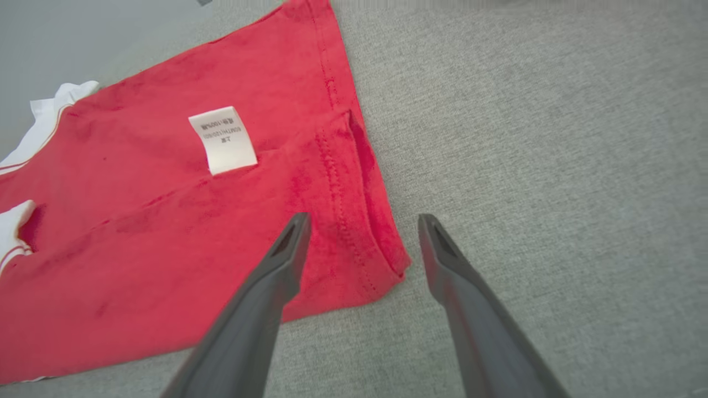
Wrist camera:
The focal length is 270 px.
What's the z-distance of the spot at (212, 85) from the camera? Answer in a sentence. The spot at (212, 85) sits about 0.212 meters away.
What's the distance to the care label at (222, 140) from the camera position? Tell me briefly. 0.146 meters from the camera.
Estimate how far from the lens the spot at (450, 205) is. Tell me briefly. 0.130 meters from the camera.
